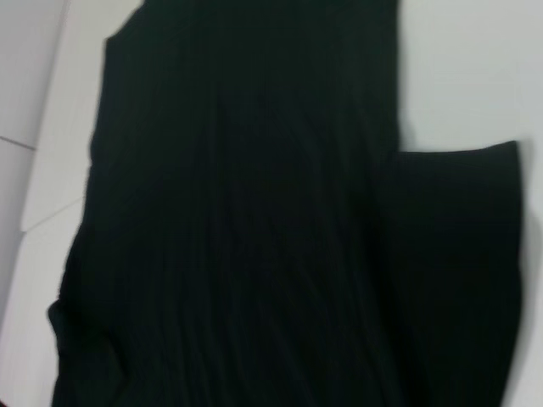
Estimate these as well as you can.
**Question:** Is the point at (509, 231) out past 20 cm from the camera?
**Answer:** Yes.

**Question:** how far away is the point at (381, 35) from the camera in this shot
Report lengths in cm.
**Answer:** Around 39.9 cm.

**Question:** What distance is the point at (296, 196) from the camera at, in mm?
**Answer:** Around 417 mm.

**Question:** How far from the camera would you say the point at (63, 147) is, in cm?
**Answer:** Around 87.7 cm.

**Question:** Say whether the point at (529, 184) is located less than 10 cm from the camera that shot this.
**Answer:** No.

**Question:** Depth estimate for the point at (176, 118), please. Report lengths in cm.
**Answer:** Around 60.2 cm.

